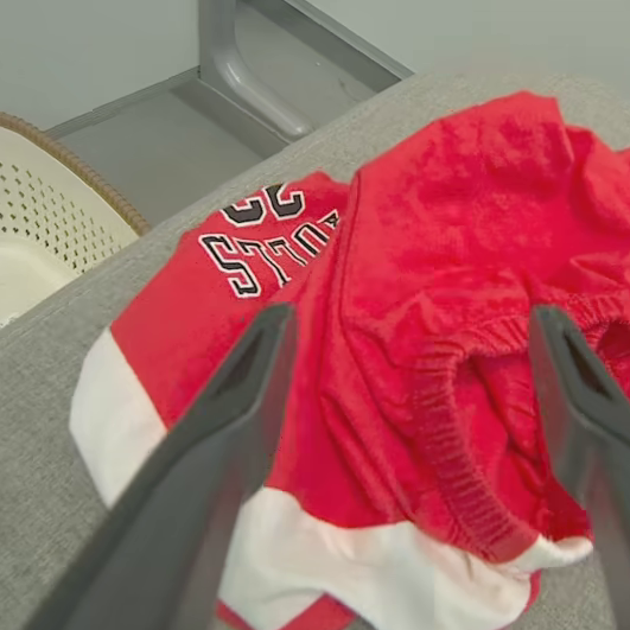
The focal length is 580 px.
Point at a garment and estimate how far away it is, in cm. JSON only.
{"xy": [409, 520], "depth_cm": 15.5}
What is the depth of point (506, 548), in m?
0.15
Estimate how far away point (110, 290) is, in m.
0.21
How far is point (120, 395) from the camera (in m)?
0.16
